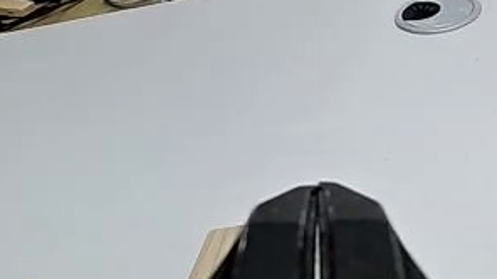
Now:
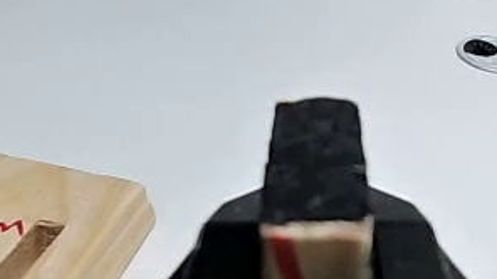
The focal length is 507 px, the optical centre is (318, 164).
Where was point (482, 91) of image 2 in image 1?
[429, 57]
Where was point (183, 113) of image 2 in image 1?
[103, 185]
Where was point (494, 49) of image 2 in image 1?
[436, 7]
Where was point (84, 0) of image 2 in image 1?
[1, 94]
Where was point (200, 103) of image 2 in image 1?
[121, 168]
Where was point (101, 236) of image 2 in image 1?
out of view
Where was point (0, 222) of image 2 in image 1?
out of view
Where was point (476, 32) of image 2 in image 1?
out of view
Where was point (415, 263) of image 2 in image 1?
on the gripper
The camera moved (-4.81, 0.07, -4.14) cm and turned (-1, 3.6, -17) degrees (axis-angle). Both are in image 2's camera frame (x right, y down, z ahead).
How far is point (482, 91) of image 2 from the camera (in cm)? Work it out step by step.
Match in image 1: (429, 57)
Lens distortion: small
Corrected for the turn = (429, 57) rotated by (1, -3.6, 17) degrees = (424, 82)
Disparity in x = 424 - 482 = -58 px
Pixels from centre = 424 - 318 = 106 px
Depth = (focal length · move right - pixels from centre · move ahead) / disparity = (507 · (-4.81) - 106 · (-4.14)) / (-58) = (-2438.67 - (-438.84)) / (-58) = -1999.83 / (-58) = 34.5 cm
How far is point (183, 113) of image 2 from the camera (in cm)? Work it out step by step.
Match in image 1: (103, 185)
Lens distortion: small
Corrected for the turn = (103, 185) rotated by (1, -3.6, 17) degrees = (69, 106)
Disparity in x = 69 - 183 = -114 px
Pixels from centre = 69 - 318 = -249 px
Depth = (focal length · move right - pixels from centre · move ahead) / disparity = (507 · (-4.81) - (-249) · (-4.14)) / (-114) = (-2438.67 - 1030.86) / (-114) = -3469.53 / (-114) = 30.4 cm
